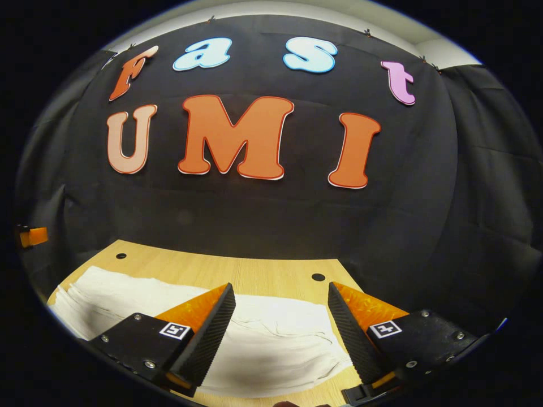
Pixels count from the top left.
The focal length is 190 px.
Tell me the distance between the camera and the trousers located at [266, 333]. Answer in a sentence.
The camera is separated from the trousers located at [266, 333] by 336 mm.

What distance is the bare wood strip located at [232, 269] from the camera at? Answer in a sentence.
From the lens, the bare wood strip located at [232, 269] is about 631 mm away.

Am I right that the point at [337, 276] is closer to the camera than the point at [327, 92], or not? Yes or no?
no

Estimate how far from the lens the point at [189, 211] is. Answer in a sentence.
Looking through the camera, the point at [189, 211] is about 621 mm away.

